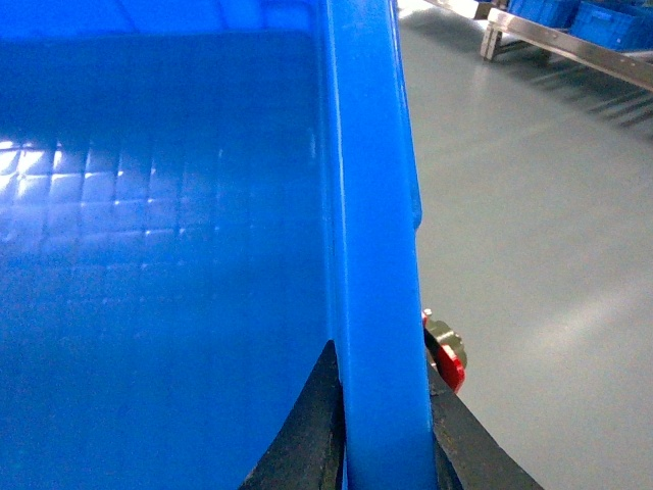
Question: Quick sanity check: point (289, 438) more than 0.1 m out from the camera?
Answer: No.

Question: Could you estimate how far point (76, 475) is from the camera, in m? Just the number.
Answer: 0.204

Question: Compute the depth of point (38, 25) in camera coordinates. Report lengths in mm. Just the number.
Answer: 296

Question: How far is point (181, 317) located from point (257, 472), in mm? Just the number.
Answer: 180

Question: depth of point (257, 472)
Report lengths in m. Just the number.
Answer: 0.062

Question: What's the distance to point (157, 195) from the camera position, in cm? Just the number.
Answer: 25.0

